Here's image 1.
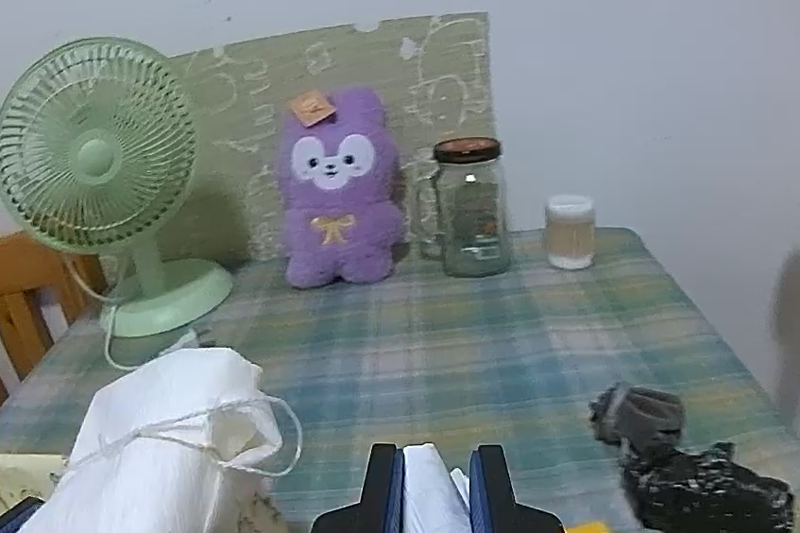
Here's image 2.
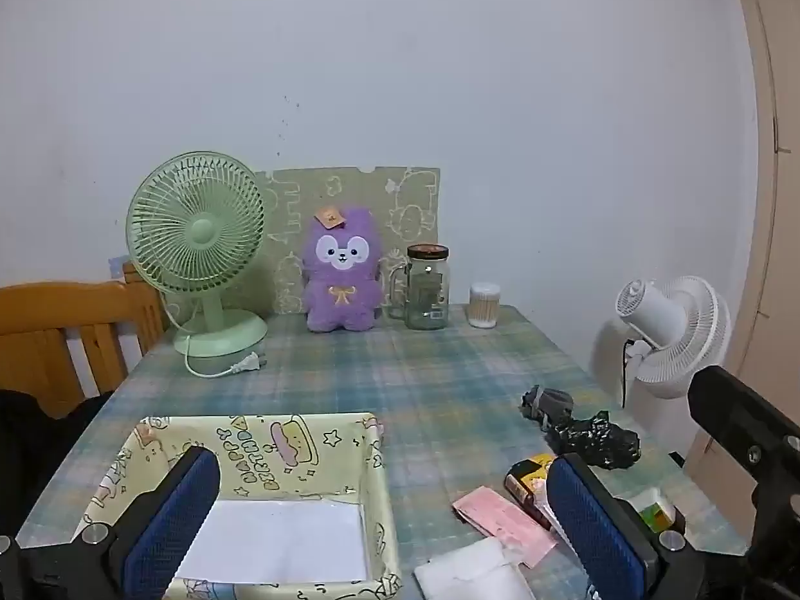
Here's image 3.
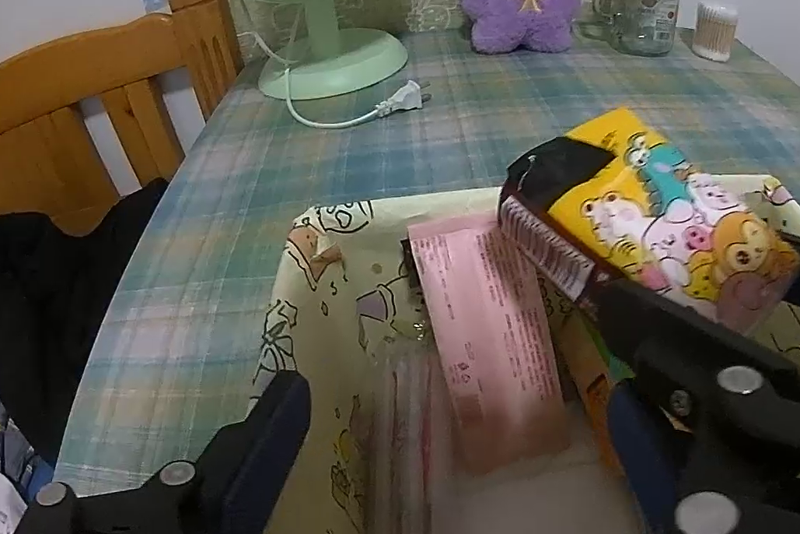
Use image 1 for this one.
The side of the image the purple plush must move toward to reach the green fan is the left.
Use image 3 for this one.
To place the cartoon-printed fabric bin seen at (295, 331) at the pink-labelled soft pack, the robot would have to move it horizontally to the right in the image.
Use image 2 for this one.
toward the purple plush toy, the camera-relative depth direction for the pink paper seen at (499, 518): farther
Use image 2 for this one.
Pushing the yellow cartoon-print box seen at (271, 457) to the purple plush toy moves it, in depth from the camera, farther
